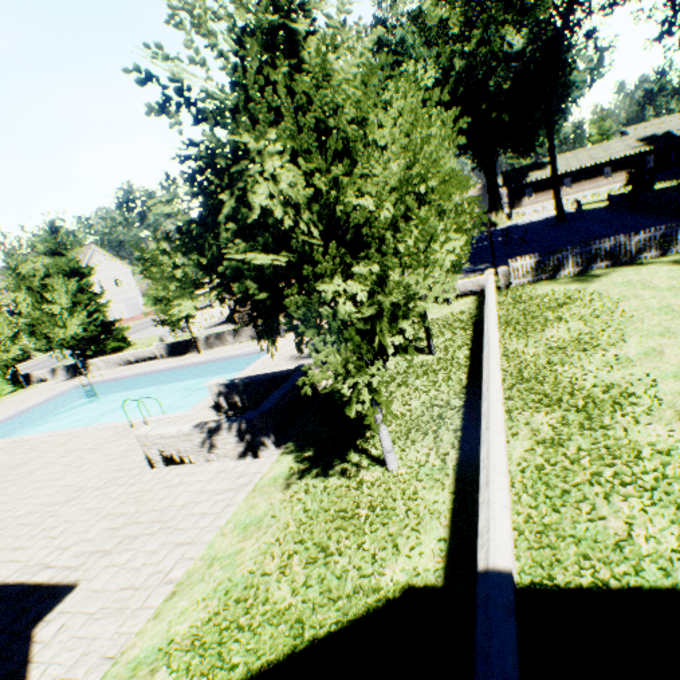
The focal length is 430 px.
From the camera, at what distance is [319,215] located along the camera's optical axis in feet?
21.2

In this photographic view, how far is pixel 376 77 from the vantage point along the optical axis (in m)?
6.68

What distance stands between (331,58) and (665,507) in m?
7.49

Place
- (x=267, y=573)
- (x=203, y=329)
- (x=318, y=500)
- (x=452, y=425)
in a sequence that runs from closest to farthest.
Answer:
(x=267, y=573), (x=318, y=500), (x=452, y=425), (x=203, y=329)

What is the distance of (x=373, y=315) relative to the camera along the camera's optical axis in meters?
6.53

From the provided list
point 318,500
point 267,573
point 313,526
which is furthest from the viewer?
point 318,500

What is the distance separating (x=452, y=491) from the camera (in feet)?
22.3

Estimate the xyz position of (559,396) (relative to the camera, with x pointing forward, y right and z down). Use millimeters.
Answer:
(8718, 4685, 1216)

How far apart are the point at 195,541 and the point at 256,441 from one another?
275cm

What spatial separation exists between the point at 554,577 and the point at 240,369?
20.2 meters

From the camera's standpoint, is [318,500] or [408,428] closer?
[318,500]

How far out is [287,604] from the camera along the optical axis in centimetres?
560

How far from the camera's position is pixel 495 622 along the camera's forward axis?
3.57 metres

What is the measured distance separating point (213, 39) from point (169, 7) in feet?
1.81

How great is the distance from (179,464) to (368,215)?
27.4 feet

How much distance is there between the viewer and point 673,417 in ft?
22.9

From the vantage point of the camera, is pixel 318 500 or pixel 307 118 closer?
pixel 307 118

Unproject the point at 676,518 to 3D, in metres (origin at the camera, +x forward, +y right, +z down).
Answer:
(4.95, 4.27, 2.27)

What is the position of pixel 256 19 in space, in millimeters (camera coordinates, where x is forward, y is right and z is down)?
(5565, -967, -3797)

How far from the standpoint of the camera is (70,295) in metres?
27.7

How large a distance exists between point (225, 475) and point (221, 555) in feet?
9.49

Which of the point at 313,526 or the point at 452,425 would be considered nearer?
the point at 313,526

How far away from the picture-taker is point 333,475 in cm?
838
